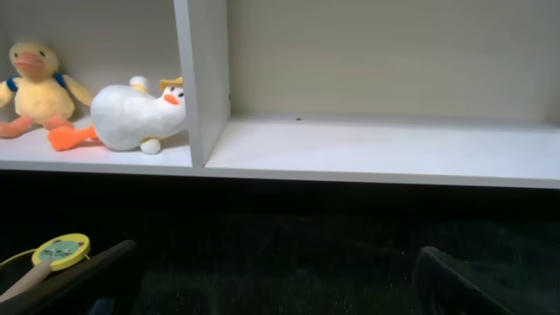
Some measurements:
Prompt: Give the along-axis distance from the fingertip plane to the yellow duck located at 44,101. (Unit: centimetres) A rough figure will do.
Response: 29 cm

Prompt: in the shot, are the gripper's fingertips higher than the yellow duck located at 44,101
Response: no

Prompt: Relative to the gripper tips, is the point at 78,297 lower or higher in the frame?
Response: lower

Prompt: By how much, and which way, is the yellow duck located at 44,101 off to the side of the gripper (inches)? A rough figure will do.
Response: 12 in to the left

